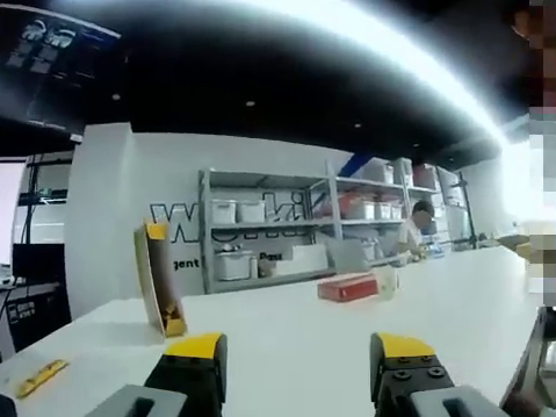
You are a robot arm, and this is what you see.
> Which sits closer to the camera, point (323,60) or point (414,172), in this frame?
point (323,60)
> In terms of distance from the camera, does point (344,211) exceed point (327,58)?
yes
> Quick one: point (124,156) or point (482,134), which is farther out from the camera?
point (482,134)
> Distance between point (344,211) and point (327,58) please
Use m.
1.89m
